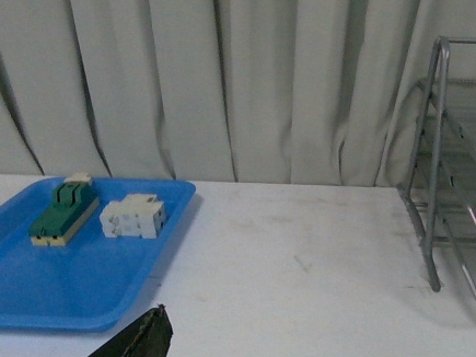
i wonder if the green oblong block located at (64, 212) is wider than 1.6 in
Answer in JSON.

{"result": true}

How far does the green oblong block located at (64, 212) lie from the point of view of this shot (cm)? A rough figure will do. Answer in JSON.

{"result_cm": 59}

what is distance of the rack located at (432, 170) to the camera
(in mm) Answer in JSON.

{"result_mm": 537}

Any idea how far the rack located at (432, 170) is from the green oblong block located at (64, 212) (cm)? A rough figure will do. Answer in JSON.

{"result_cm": 49}

